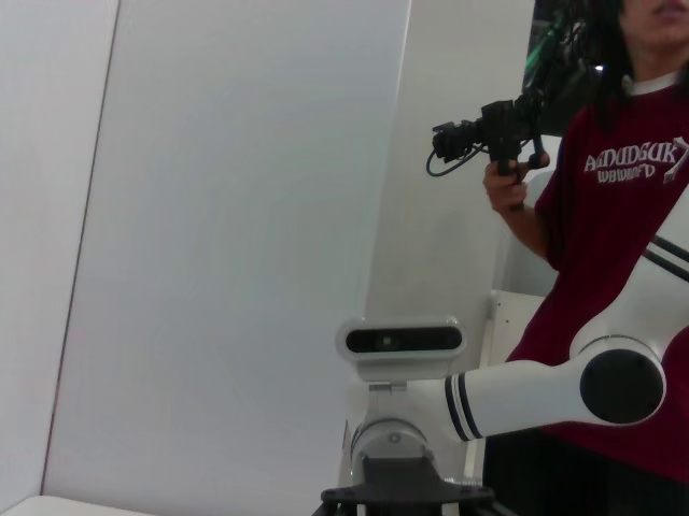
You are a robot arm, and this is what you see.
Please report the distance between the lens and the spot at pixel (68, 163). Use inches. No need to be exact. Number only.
32

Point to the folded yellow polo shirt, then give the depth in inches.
can't see any folded yellow polo shirt

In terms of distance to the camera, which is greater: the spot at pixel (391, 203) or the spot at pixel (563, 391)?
spot at pixel (391, 203)

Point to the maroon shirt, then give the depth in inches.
(619, 238), 40 in

